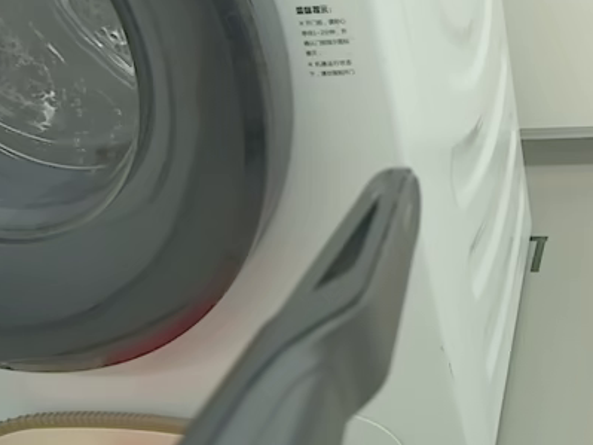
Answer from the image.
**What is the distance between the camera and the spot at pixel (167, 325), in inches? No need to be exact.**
21in

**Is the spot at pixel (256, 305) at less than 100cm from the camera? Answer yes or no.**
yes

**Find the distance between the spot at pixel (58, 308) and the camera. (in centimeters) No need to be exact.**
57cm

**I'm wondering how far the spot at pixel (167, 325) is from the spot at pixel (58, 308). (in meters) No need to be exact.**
0.08m

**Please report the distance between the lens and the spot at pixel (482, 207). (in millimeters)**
648mm

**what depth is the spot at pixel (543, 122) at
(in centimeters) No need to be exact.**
105cm

